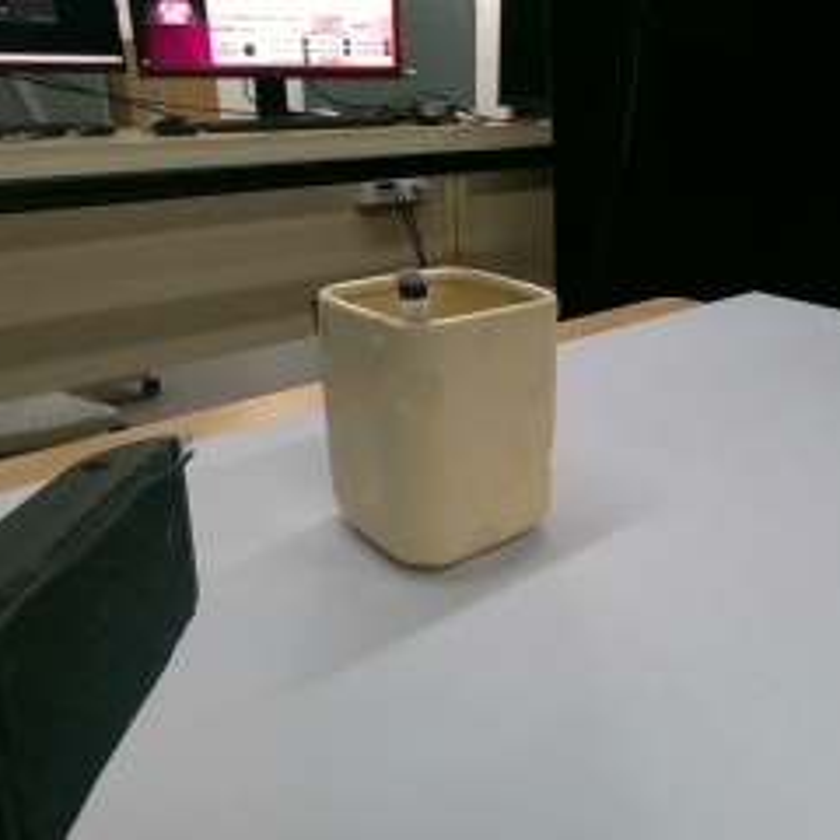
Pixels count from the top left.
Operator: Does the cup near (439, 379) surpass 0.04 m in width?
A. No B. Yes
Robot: B
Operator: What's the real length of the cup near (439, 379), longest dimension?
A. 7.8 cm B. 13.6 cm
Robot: B
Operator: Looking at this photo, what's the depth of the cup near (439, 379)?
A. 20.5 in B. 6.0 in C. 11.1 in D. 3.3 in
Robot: C
